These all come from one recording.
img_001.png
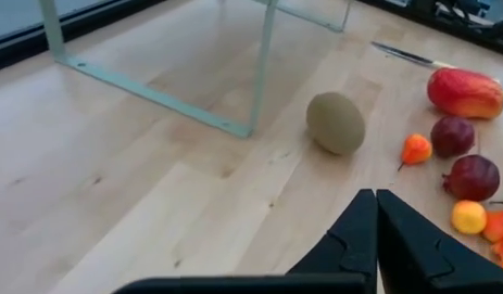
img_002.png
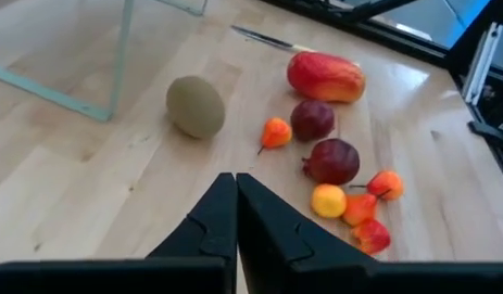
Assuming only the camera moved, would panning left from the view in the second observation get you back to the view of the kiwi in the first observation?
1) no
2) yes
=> 2)
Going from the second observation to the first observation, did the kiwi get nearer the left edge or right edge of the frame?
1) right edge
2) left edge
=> 1)
